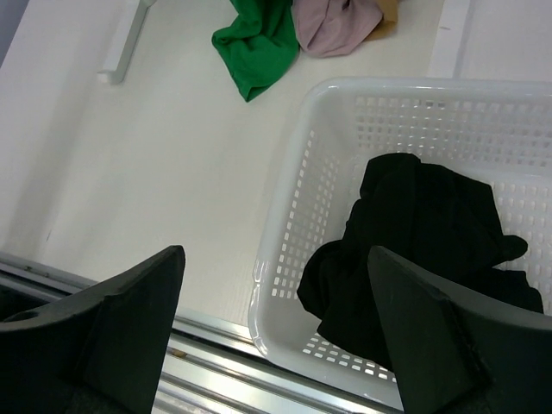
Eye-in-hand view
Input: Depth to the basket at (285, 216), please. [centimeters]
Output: 30.5 centimeters.
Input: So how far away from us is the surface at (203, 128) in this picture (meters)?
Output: 0.483 meters.
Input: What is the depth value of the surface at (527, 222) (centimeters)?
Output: 33.3 centimeters.
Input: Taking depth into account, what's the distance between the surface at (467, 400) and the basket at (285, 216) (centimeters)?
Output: 23.6 centimeters.
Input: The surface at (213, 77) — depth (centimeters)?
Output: 50.0 centimeters.
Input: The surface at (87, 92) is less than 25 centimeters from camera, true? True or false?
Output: False.
